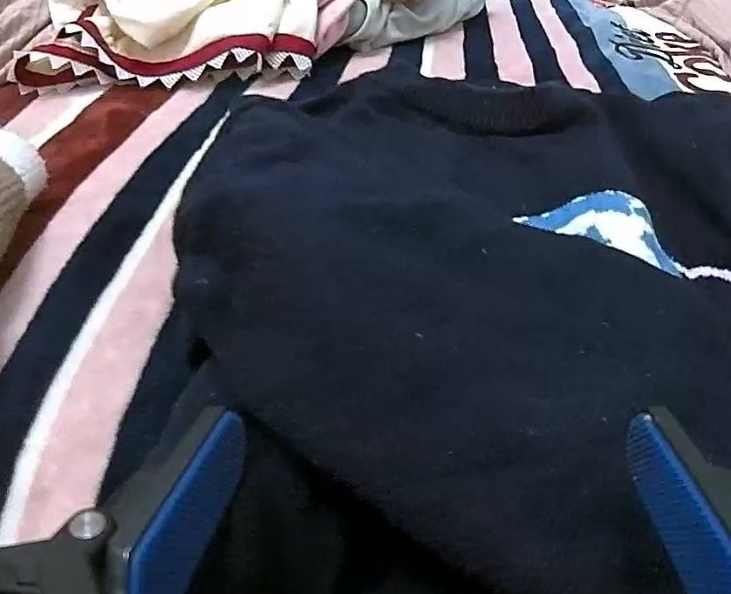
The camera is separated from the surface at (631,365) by 165 millimeters.
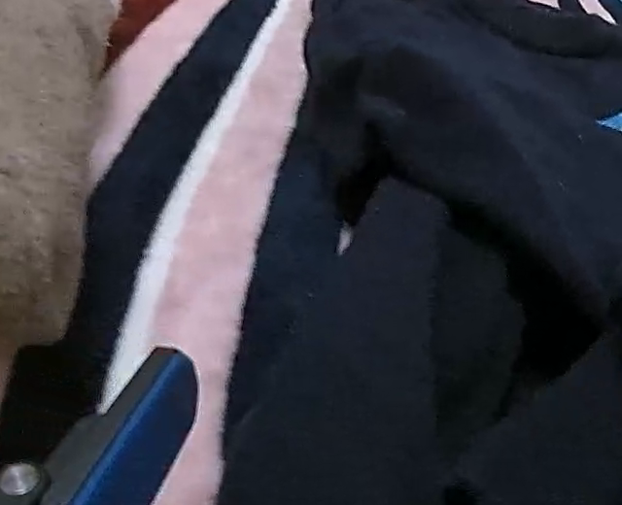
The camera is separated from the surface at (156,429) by 102 millimeters.
